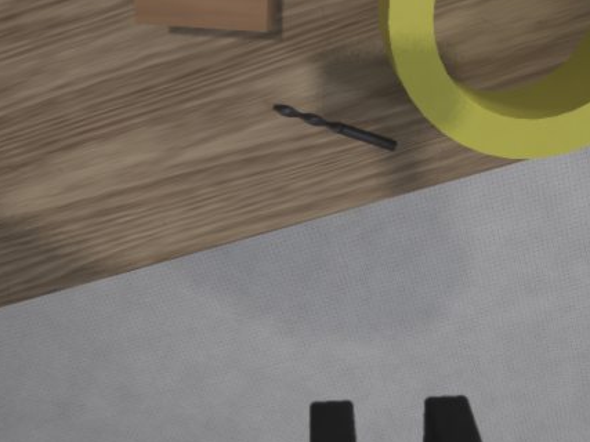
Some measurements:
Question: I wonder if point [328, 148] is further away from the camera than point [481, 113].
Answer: yes

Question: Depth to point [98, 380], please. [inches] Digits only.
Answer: 51.7

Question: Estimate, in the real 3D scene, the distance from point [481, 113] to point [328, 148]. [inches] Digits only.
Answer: 3.1

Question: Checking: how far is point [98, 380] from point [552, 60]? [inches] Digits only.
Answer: 49.0

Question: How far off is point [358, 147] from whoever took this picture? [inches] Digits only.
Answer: 10.9

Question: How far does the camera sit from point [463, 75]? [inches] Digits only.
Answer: 10.3

